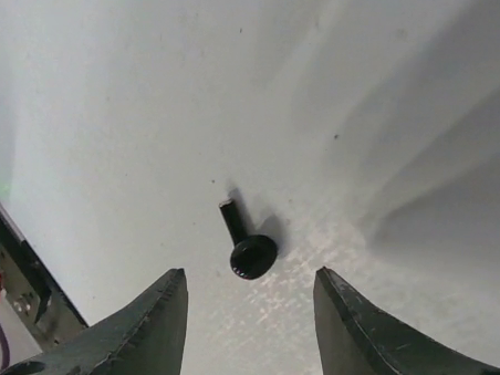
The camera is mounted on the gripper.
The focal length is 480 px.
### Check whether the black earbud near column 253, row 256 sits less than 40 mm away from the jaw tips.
yes

